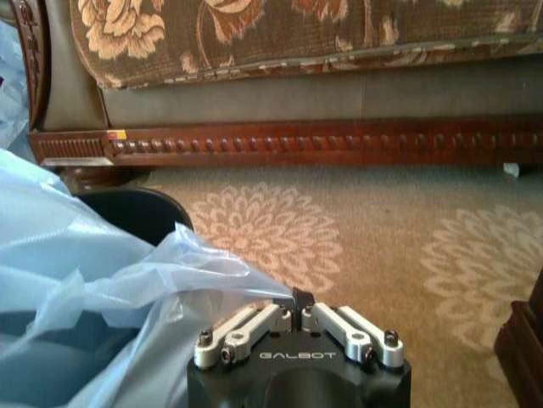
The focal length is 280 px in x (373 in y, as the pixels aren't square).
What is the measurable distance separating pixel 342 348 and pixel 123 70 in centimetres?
65.7

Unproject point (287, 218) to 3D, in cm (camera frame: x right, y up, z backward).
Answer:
(3.2, -1.8, -69.1)

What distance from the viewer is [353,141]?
25.73 inches

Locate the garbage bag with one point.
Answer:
(102,280)

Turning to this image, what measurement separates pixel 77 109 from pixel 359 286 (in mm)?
792

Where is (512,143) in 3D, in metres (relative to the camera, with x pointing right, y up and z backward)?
(0.528, 0.108, -0.606)

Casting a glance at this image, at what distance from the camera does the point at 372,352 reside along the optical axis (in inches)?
4.88

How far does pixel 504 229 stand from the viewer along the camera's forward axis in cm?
58.1

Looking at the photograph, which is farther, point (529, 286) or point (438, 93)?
point (438, 93)

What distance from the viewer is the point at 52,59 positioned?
0.70 m

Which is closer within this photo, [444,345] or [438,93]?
[444,345]

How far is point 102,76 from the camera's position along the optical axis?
622 millimetres

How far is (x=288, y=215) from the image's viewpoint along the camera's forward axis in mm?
698

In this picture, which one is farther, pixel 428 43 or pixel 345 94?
pixel 345 94

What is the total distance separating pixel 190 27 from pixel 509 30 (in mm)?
570

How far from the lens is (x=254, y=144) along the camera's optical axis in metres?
0.70

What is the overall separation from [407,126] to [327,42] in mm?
254

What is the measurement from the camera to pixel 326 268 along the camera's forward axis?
55.9cm
